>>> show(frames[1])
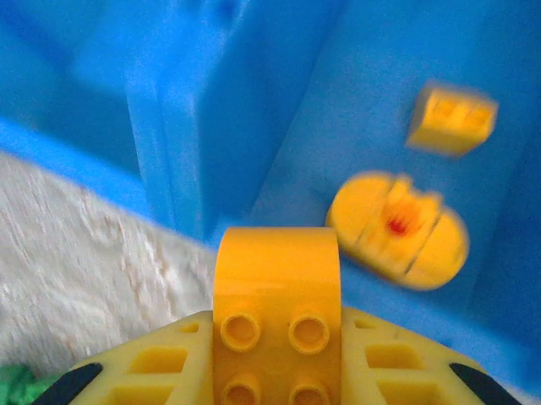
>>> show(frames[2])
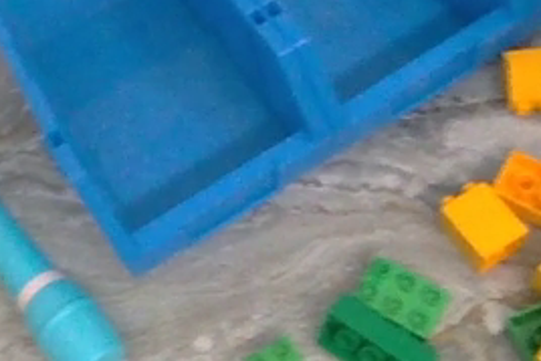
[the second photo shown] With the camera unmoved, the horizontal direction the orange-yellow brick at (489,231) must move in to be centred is left.
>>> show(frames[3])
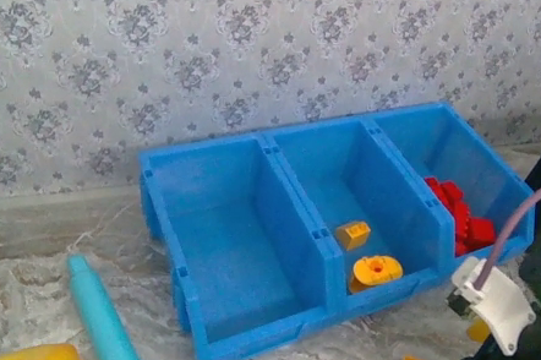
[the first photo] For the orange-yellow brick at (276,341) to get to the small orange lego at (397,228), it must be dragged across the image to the right.
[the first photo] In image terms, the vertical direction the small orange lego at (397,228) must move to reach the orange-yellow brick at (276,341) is down.
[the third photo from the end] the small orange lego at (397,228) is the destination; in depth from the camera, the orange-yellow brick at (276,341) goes farther
